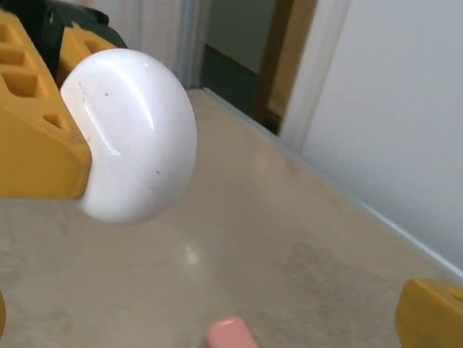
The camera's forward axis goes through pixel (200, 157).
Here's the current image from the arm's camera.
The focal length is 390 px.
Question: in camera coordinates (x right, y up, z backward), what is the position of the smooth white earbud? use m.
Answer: [-0.018, 0.013, -0.097]

